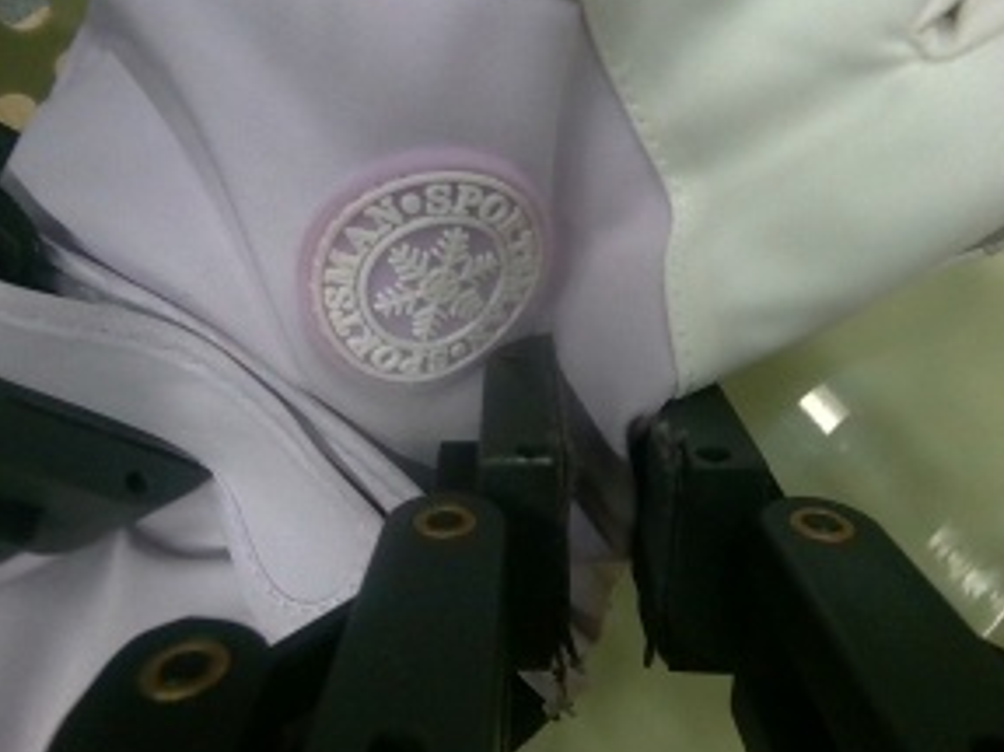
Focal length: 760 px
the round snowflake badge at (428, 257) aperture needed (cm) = 2.5
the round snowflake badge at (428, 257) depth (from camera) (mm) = 80
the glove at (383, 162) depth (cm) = 7.4
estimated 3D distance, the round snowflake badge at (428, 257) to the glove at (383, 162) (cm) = 1.1
